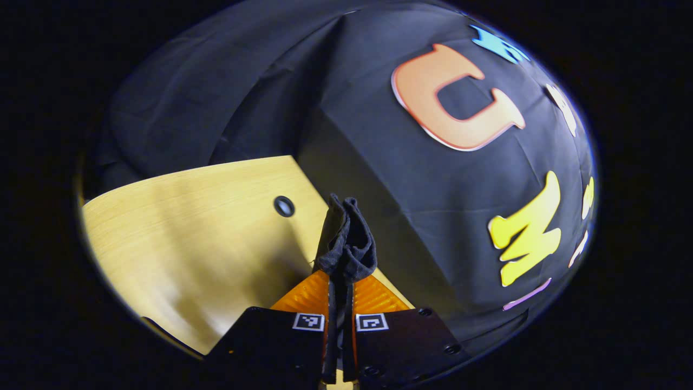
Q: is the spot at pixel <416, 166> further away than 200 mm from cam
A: yep
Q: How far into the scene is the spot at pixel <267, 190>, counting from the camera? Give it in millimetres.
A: 346 mm
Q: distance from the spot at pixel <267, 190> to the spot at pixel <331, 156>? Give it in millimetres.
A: 172 mm
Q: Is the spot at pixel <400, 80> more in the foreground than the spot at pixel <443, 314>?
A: yep
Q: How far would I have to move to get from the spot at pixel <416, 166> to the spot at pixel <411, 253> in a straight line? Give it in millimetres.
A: 249 mm
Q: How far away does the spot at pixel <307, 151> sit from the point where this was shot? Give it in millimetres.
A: 432 mm
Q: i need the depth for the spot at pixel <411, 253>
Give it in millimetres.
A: 401 mm
